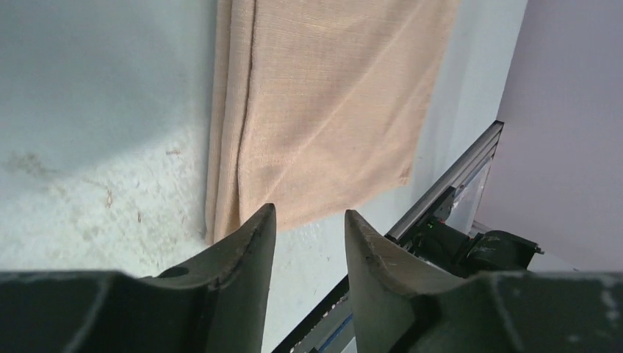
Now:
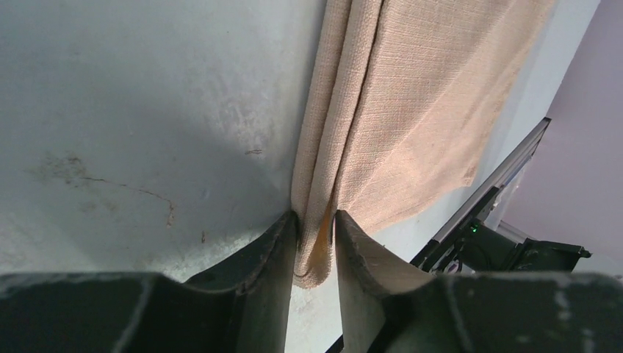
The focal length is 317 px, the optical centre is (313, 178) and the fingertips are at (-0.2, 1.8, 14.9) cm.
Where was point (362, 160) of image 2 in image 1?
[270, 159]
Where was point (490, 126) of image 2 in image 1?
[418, 131]
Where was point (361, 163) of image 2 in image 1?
[270, 162]
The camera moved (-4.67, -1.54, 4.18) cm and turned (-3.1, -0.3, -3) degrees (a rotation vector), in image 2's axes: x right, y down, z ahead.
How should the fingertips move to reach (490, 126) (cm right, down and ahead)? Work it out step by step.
In image 1: (418, 131)
Lens distortion: small
Without the rotation = (418, 131) rotated by (3.1, 0.3, 3) degrees = (424, 119)
Shift in x = 424 − 490 = -66 px
Pixels from centre = 424 − 313 = 111 px
Depth = (focal length × move right − pixels from centre × move ahead) / shift = (317 × (-4.67) − 111 × 4.18) / (-66) = (-1480.39 − 463.98) / (-66) = -1944.37 / (-66) = 29.5 cm
Right of the camera ≈ 16.7 cm
Down from the camera ≈ -4.9 cm
From the fingertips = (right, down, depth) − fingertips = (16.7, -4.9, 29.5) − (-0.2, 1.8, 14.9) = (16.9, -6.7, 14.6) cm
Is that point where the fingertips would close? no
